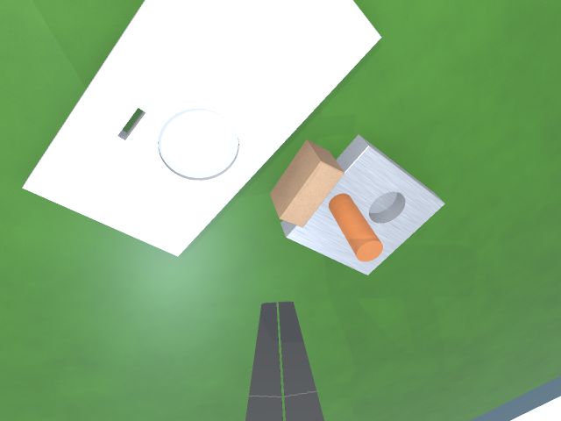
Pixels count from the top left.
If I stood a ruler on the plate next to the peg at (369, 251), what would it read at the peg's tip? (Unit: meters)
0.054

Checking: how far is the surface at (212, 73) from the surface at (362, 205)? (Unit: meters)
0.148

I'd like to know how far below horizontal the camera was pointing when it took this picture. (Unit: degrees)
51

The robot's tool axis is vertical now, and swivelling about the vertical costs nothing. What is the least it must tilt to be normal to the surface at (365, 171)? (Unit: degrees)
0

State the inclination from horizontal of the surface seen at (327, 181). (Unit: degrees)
0

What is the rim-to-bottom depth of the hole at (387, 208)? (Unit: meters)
0.014

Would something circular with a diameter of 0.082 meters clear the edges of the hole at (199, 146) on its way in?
no

